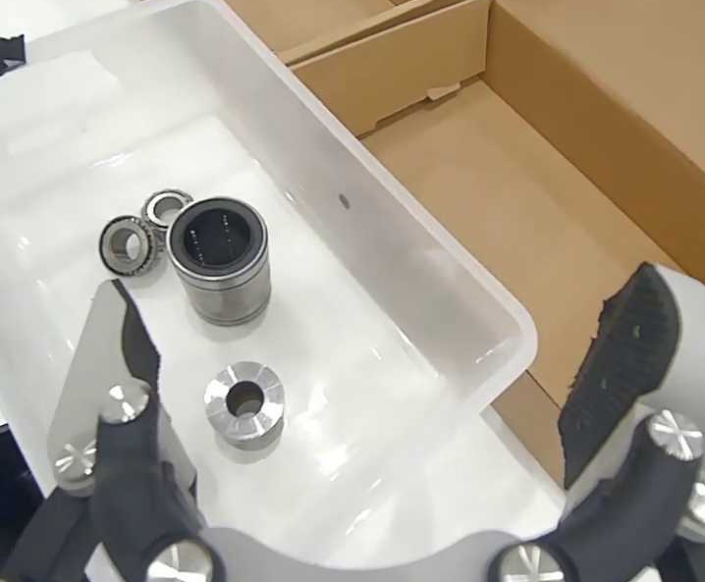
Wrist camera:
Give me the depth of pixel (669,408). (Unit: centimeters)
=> 7.7 cm
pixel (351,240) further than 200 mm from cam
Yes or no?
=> Yes
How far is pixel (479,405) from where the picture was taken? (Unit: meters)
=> 0.200 m
